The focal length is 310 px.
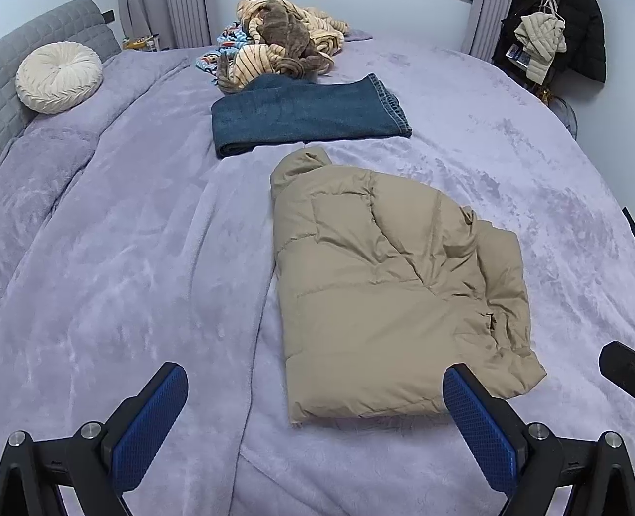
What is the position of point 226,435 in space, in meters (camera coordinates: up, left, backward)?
(-0.219, 0.113, -0.325)

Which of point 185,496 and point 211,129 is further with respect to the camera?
point 211,129

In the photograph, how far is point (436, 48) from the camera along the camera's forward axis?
3.927 ft

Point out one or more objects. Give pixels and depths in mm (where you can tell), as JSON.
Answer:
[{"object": "lilac bedspread", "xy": [113, 259], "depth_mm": 478}, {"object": "tan puffer jacket", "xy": [391, 296], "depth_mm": 353}, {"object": "round cream cushion", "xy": [58, 77]}]

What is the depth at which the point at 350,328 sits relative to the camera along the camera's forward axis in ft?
1.024

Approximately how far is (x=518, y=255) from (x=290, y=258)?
31.5 centimetres

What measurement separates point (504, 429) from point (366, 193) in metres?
0.405

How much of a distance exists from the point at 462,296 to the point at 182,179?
0.578m

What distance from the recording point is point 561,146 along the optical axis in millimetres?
750

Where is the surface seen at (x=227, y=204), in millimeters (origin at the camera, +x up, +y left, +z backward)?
(103, 170, -561)

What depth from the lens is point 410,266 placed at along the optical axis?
38.8 centimetres

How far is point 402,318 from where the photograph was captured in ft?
1.070

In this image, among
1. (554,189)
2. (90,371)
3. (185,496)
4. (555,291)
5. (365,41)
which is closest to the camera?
(185,496)

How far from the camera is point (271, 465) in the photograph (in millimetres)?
309

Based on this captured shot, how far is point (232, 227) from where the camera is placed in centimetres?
53.1

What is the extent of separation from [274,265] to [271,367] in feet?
0.557

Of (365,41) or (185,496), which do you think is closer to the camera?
(185,496)

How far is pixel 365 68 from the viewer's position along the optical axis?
0.989m
